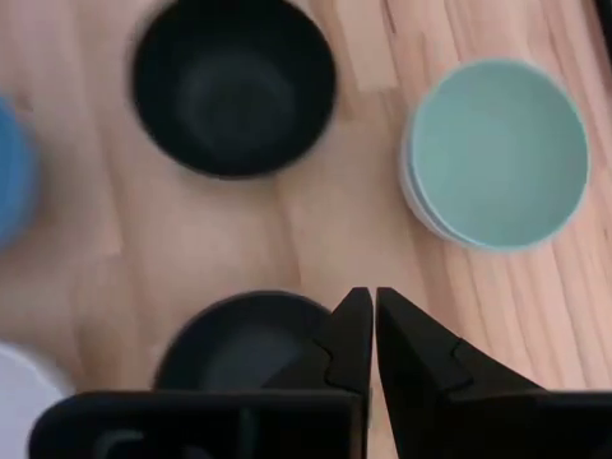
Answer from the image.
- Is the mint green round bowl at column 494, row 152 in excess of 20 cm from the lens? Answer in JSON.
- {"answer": true}
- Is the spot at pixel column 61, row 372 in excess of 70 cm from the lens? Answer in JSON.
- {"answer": false}
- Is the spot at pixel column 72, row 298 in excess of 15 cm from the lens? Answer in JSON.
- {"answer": true}
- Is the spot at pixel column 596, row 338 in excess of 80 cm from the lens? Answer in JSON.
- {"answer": false}
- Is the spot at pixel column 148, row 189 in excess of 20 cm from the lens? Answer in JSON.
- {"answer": true}
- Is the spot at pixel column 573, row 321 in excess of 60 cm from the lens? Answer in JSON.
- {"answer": false}
